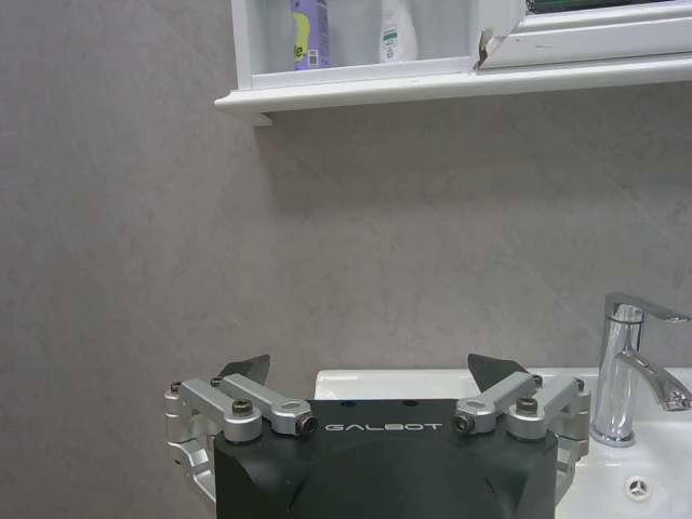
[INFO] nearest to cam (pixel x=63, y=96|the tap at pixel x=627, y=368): the tap at pixel x=627, y=368
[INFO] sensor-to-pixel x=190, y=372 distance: 27in
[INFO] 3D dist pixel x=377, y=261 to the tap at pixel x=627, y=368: 13in
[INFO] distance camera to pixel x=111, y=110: 25in
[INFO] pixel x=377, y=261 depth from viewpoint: 24in
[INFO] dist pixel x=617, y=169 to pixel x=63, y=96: 31in
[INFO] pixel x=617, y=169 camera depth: 22in
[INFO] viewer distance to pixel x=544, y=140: 22in
